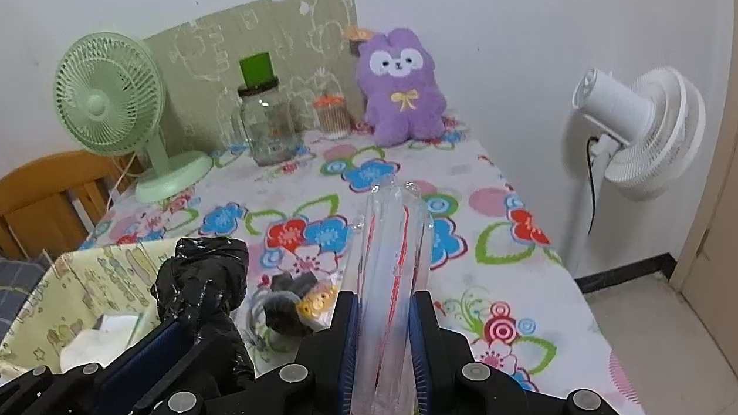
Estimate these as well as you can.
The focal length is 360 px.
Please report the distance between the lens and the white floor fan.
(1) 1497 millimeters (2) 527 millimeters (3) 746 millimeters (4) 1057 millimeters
(2) 527 millimeters
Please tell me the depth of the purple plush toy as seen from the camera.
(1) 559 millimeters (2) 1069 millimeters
(1) 559 millimeters
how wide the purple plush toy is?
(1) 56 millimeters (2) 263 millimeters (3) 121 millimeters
(3) 121 millimeters
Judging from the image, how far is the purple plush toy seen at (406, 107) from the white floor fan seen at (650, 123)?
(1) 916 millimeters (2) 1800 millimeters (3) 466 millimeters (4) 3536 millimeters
(3) 466 millimeters
